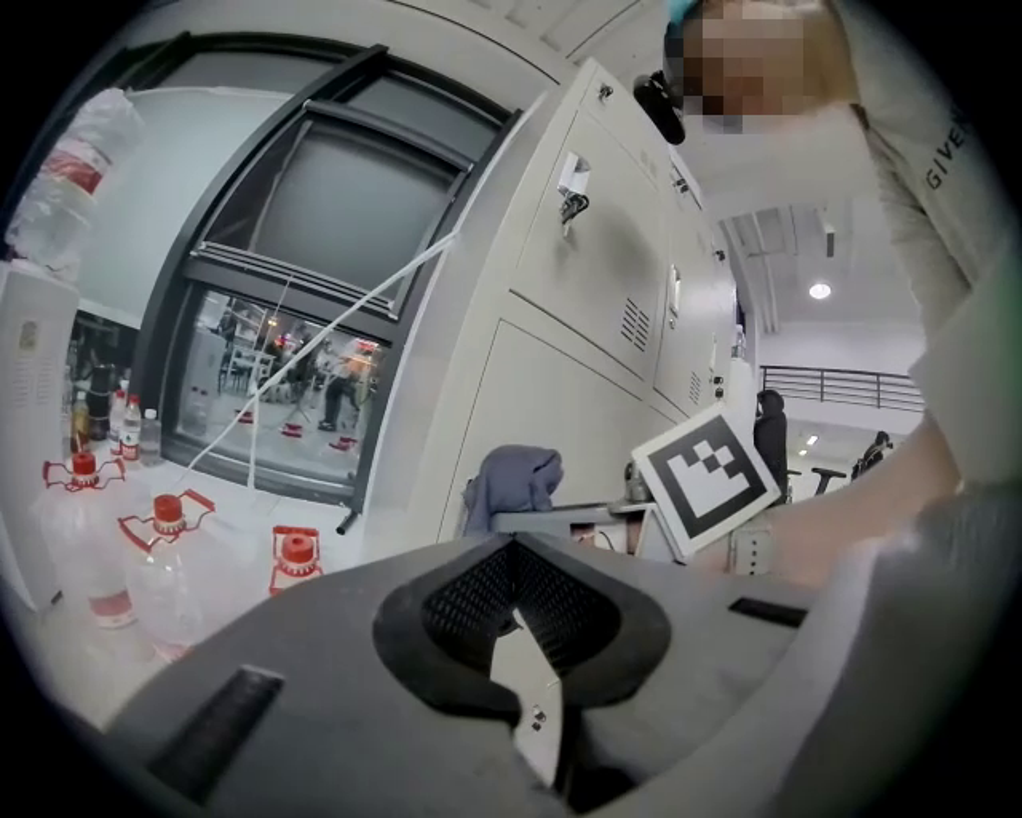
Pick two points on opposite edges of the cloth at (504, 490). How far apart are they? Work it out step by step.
Physical size ≈ 7.2 cm
Endpoints: (465, 490), (554, 490)
Size in the image = 554 - 465 = 89 px
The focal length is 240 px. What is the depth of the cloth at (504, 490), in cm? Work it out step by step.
Depth = focal length · physical size / size in the image = 240 · 7.2 / 89 = 19.4 cm
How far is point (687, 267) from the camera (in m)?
0.445
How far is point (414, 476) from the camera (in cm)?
19.6
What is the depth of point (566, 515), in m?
0.147
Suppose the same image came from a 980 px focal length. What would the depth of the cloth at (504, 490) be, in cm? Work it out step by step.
Depth = focal length · physical size / size in the image = 980 · 7.2 / 89 = 79.3 cm
